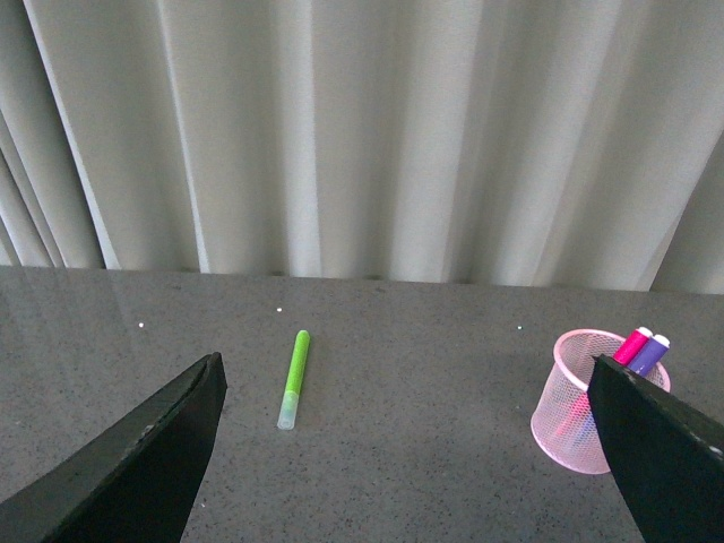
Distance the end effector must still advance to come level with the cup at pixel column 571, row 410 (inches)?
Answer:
~7.7 in.
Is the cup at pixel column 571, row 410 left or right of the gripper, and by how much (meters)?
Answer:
0.169 m to the right.
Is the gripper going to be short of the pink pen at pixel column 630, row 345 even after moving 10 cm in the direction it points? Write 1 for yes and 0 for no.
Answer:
1
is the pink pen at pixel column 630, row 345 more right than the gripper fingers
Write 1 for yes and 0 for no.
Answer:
1
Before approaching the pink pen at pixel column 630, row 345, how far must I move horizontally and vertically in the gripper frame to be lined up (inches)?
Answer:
7.9 in to the right / 5.9 in down.
